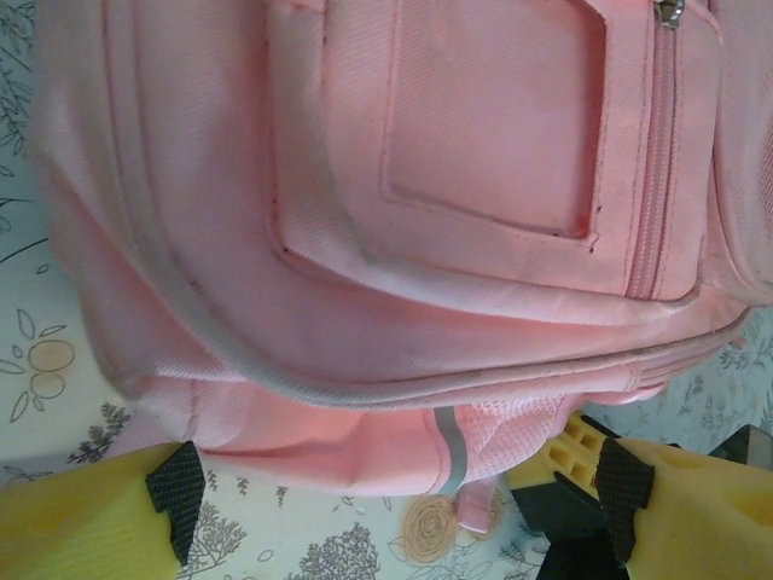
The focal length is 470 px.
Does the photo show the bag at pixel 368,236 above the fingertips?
Yes.
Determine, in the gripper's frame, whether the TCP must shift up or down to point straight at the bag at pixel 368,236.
Up.
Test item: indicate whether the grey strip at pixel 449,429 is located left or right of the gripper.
Right.
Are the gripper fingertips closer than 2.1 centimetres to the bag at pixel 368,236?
No.
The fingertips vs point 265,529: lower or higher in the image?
Higher.
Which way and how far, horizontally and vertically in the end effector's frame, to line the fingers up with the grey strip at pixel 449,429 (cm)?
1.9 centimetres right, 4.5 centimetres down.
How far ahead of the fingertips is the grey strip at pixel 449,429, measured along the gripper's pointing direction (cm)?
5.9 centimetres.
